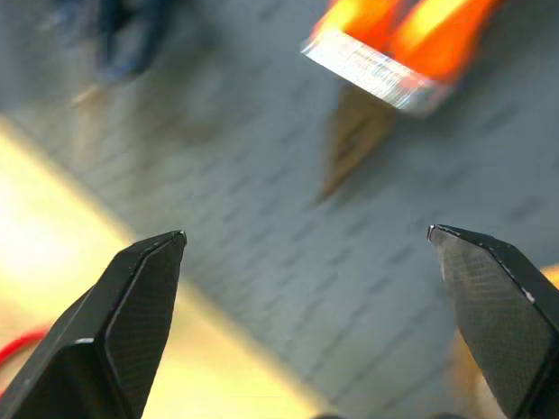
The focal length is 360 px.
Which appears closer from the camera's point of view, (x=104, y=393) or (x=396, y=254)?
(x=104, y=393)

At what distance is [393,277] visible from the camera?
0.172m

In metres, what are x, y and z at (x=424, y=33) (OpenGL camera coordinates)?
(0.047, 0.057, -0.114)

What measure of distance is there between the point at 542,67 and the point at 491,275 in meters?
0.070

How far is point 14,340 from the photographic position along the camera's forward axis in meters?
0.267

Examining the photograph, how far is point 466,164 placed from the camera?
0.128 m

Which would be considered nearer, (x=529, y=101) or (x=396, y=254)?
(x=529, y=101)

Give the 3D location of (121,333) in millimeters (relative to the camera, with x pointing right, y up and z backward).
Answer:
(-29, -23, -65)

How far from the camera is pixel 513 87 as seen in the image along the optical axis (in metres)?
0.111

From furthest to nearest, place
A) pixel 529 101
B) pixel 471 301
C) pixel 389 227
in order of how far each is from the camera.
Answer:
pixel 389 227 → pixel 529 101 → pixel 471 301

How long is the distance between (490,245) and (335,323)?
0.146 meters

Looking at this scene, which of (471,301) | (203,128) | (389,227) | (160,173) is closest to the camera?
(471,301)

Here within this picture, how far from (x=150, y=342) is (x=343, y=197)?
11.2 cm

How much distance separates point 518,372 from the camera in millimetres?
69

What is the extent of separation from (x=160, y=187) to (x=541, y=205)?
22.1 centimetres

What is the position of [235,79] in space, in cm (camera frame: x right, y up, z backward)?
(-2.1, 6.2, -16.8)

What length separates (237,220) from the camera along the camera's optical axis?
22.1 cm

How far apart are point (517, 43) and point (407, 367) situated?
16.4 cm

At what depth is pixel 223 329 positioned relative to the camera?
30.1cm

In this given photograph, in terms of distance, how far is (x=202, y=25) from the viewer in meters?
0.163

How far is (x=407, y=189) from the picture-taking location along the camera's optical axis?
0.146 meters
